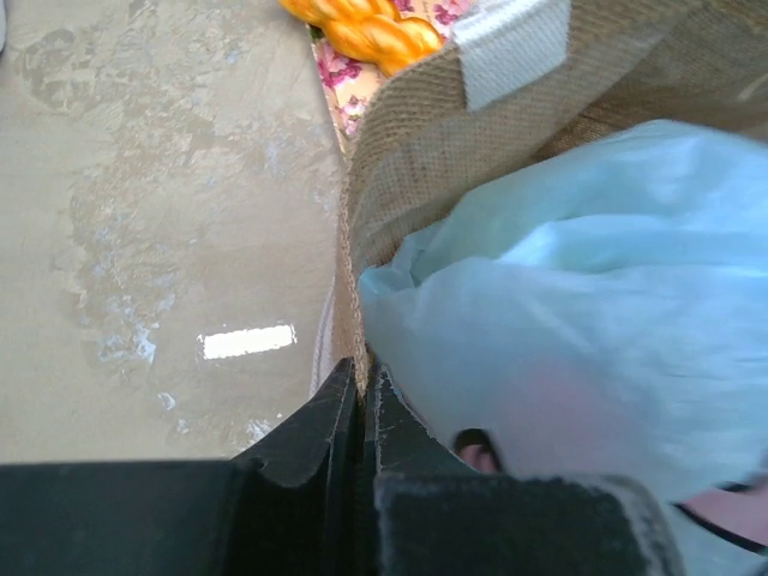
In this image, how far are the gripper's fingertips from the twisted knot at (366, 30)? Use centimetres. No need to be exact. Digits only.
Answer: 33
